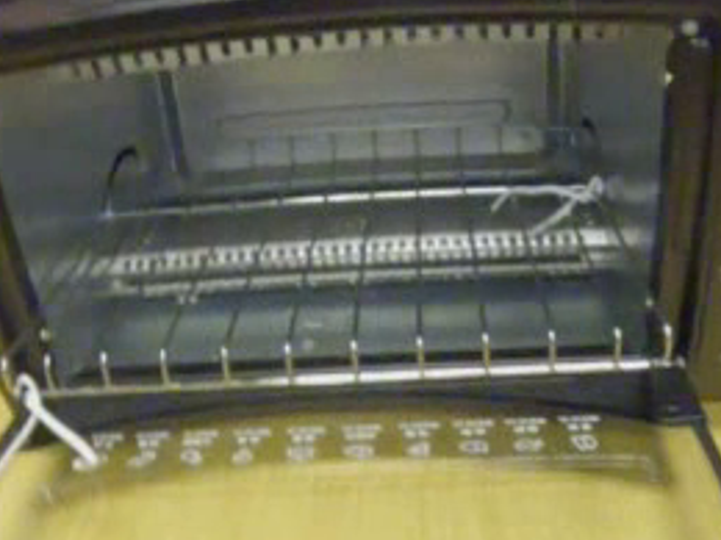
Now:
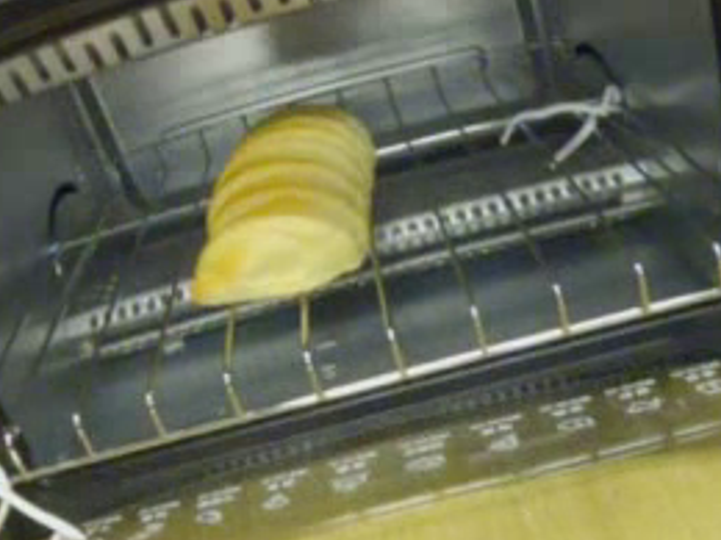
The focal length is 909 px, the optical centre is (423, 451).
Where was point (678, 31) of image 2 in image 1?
[650, 128]
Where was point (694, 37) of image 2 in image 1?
[653, 138]
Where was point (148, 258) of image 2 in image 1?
[185, 225]
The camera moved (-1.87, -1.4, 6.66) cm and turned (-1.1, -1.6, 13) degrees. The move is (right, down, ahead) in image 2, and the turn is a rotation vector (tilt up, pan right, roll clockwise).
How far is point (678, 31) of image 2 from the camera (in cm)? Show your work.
In image 1: (650, 128)
Lens distortion: too large to triangulate
Estimated depth ≈ 23.0 cm
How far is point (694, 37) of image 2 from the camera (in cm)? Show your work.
In image 1: (653, 138)
Lens distortion: too large to triangulate
Estimated depth ≈ 22.0 cm
